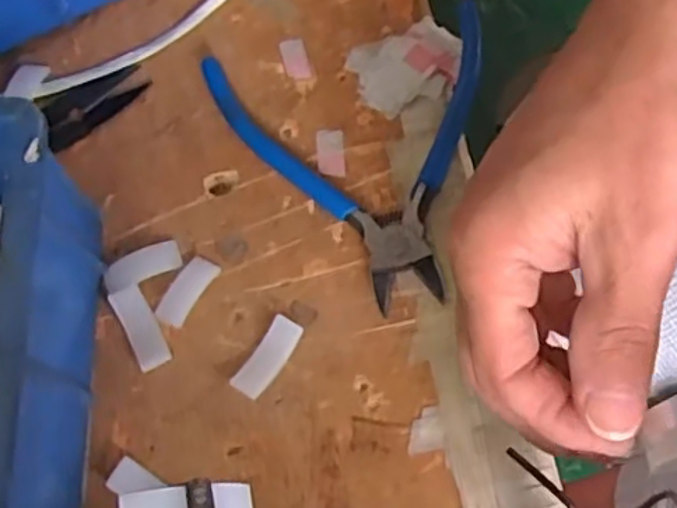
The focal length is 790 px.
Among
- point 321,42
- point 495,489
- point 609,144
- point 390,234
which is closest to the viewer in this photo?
point 609,144

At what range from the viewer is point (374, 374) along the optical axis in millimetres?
311

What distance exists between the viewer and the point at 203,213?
345mm

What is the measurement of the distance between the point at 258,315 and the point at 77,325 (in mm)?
71

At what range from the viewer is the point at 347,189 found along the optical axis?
34.0 centimetres

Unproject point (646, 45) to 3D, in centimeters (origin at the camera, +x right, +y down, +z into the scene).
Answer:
(8.8, -6.0, 21.9)

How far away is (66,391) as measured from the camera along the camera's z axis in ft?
0.955

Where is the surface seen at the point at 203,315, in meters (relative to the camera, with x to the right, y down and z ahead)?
(-0.055, 0.025, 0.327)

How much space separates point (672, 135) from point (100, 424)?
234 millimetres

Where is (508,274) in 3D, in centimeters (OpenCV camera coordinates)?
(4.9, 0.6, 22.5)

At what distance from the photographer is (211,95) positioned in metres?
0.363

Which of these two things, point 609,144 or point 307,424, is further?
point 307,424

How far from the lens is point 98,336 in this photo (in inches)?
13.02

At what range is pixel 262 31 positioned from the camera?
377 mm

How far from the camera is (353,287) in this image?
32.4cm

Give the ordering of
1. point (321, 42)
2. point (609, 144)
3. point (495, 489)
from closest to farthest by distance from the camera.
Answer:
point (609, 144) → point (495, 489) → point (321, 42)

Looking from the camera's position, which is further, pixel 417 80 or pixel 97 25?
pixel 97 25

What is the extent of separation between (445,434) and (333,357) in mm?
52

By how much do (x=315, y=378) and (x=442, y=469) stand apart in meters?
0.059

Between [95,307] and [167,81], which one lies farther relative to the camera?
[167,81]

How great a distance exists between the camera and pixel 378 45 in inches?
14.38
